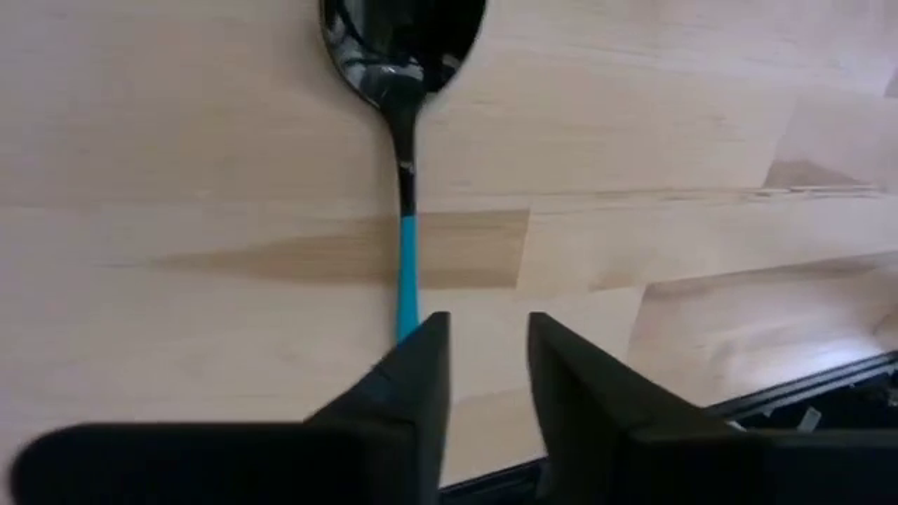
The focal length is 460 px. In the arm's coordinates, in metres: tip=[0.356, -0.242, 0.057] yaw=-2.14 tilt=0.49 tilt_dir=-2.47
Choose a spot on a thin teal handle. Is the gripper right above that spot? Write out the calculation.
Thin teal handle: at (407, 309)
Where the gripper would land: (409, 244)
Gap right in the image ≈ -0.002 m
Gap up in the image ≈ -0.026 m
Image right, in the arm's axes = (cos(yaw), sin(yaw)) = (cos(-2.14), sin(-2.14)) = (-0.539, -0.842)
Image up, in the arm's axes = (-sin(yaw), cos(yaw)) = (0.842, -0.539)
Move = gap right × image right + gap up × image up = -0.002 × (-0.539, -0.842) + (-0.026) × (0.842, -0.539) = (-0.021, 0.016) m
New position = tip + move = (0.356, -0.242) + (-0.021, 0.016) = (0.335, -0.226) m
Distance to move = √((-0.021)² + 0.016²) = 0.026 m
Lined up (within 0.02 m)? 0.026 ≥ 0.02, so no
